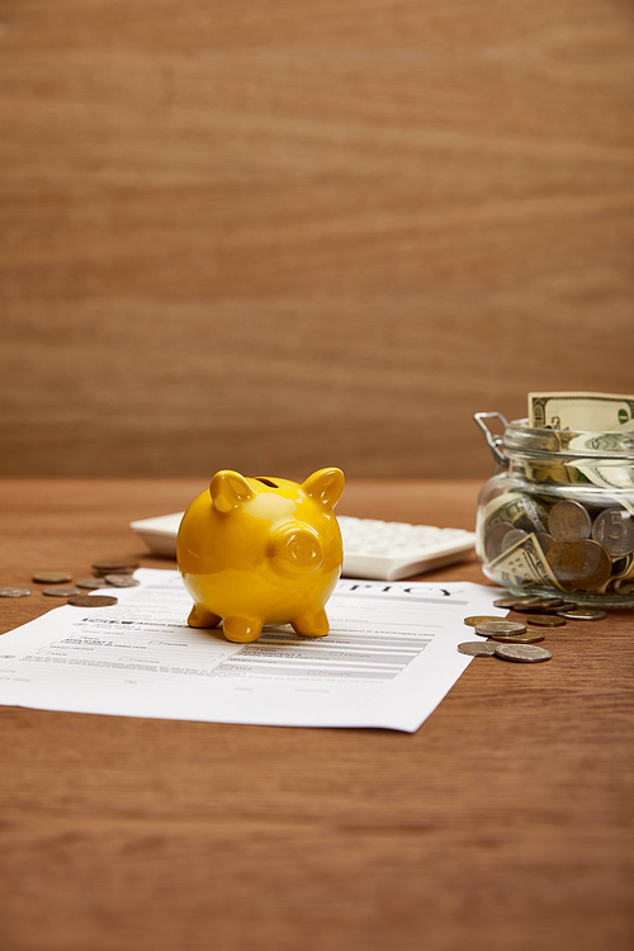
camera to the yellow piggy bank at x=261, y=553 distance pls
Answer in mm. 646 millimeters
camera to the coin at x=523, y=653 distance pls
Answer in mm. 636 millimeters
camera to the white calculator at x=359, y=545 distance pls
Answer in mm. 838 millimeters
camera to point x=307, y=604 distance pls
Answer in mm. 661 millimeters
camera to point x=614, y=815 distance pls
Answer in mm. 491 millimeters
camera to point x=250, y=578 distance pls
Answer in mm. 646 millimeters
